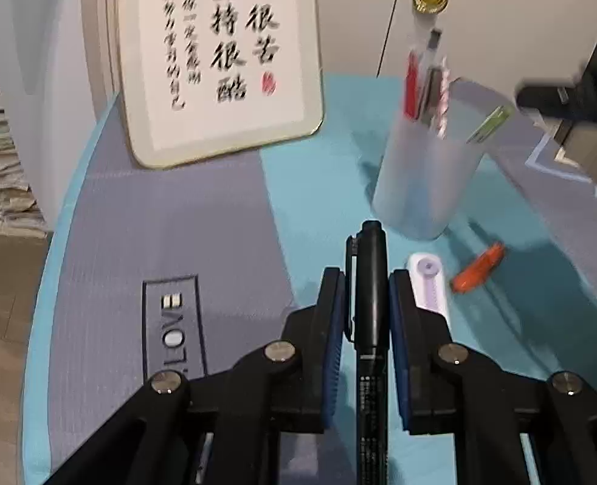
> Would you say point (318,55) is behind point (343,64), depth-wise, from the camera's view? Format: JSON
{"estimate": false}
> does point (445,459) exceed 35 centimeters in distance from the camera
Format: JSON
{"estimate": false}
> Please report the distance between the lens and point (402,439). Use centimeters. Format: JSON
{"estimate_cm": 18.1}
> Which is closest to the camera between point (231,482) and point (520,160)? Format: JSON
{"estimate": "point (231,482)"}
